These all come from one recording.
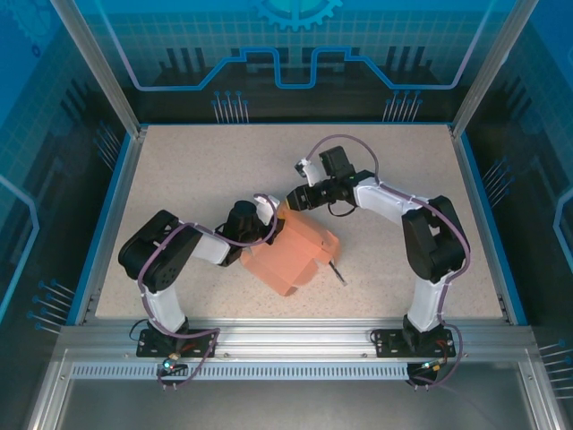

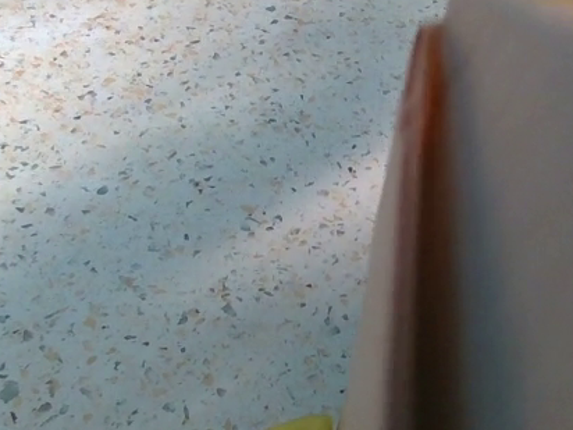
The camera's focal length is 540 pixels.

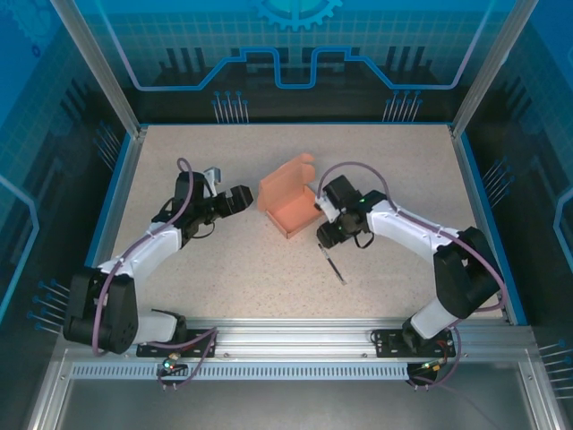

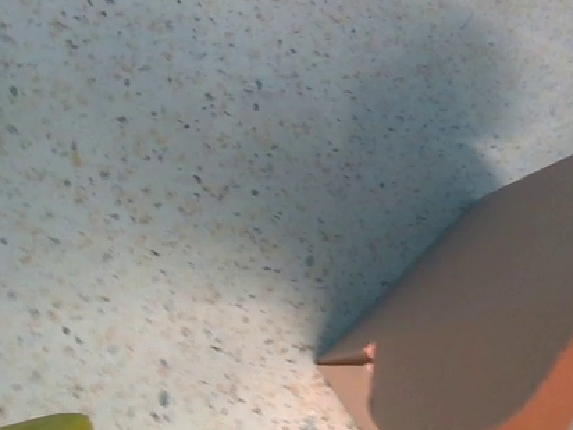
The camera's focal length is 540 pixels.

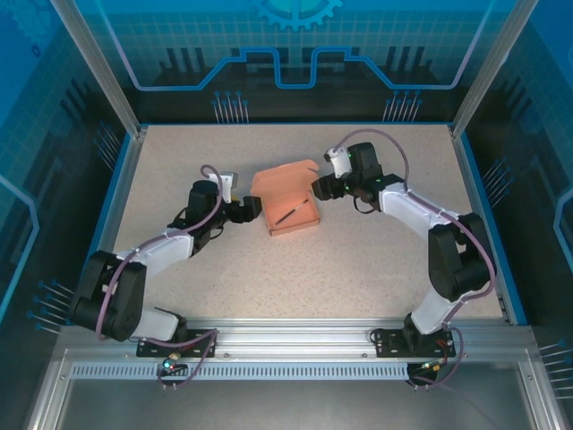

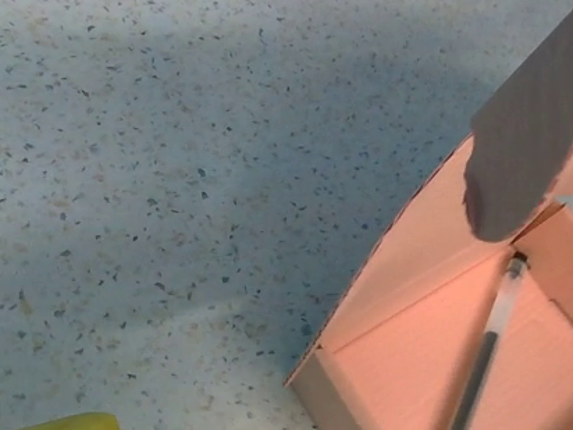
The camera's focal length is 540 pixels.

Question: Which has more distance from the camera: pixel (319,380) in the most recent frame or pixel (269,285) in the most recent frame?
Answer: Pixel (269,285) in the most recent frame

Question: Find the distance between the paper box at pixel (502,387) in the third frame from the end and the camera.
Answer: 0.134 m

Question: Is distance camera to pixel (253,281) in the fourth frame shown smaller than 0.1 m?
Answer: Nope

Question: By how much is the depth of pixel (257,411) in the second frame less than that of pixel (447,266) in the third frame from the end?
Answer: 0.100 m

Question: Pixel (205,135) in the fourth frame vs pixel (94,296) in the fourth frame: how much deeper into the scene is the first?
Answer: 0.038 m

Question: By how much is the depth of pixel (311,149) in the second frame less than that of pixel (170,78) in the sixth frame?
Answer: 0.088 m

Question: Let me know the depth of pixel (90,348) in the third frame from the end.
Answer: 0.192 m

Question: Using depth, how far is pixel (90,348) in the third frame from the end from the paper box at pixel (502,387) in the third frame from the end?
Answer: 0.136 m

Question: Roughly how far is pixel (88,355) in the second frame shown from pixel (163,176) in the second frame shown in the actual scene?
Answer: 0.061 m

